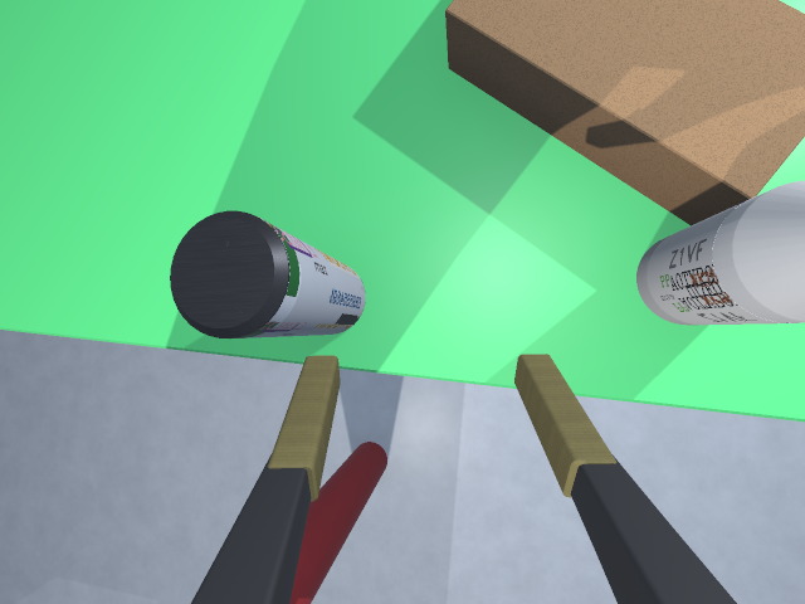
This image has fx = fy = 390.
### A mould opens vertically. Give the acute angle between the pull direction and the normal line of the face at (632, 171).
90°.

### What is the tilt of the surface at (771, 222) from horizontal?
58°.

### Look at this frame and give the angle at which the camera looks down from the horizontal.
80°.

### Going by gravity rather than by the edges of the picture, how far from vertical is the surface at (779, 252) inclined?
32°.

